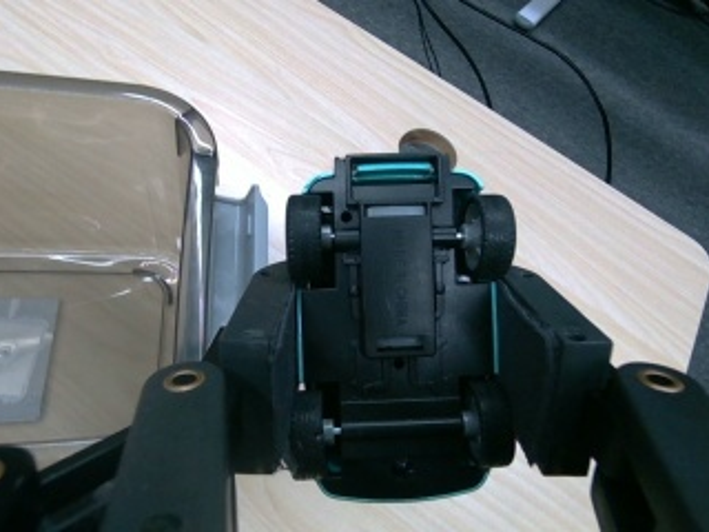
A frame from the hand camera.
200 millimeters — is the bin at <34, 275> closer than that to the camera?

no

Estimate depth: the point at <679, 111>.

1536 millimeters

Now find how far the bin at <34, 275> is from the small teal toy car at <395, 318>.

283 millimeters

